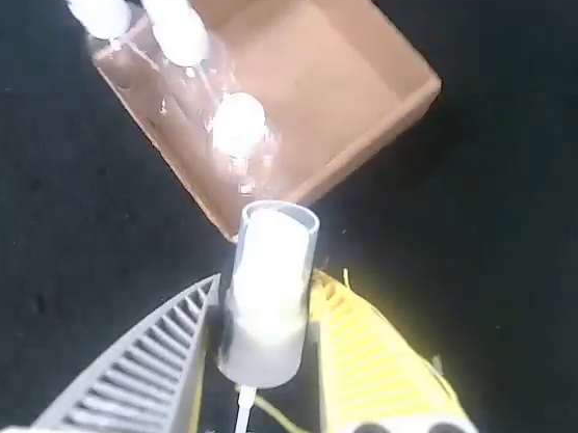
Q: What's the range from the camera to the surface at [125, 109] (metres)?
A: 0.384 meters
Q: I want the depth gap: how far behind the surface at [164, 411] is the surface at [521, 102] (metres)?
A: 0.278 meters
Q: Where along the depth axis is the cardboard box near [379, 80], counting from the camera (metres)?
A: 0.379 meters
Q: What distance separates the cardboard box near [379, 80] from the surface at [575, 278] (metres)?
A: 0.205 meters
Q: I want to know how far the surface at [521, 102] is from the surface at [125, 109]. Give it in metres.
A: 0.310 meters
Q: need distance the surface at [539, 408] to the surface at [445, 263]
Give it in metres.
A: 0.113 meters
Q: For this image, determine the depth of the surface at [445, 263]. Give it in metres.
A: 0.343 meters
Q: whats closer to the camera the surface at [539, 408] or the surface at [103, 114]
A: The surface at [539, 408]
